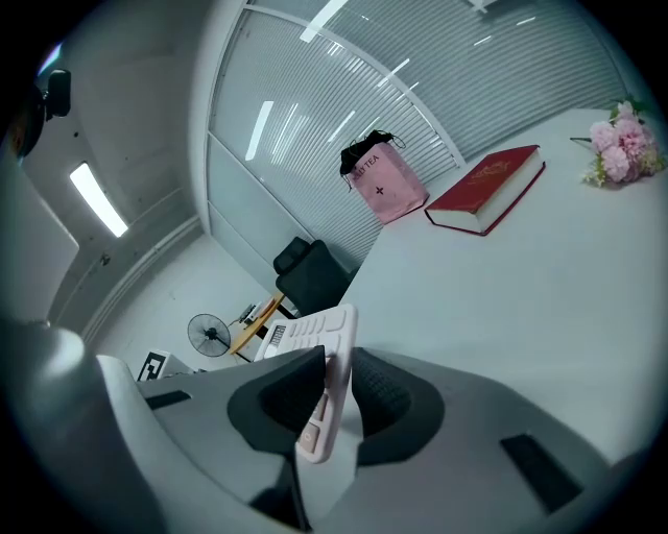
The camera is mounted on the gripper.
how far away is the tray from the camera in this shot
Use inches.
not visible

Give a pixel on a calculator, and its distance along the optical axis in inches.
(340, 361), 4 inches

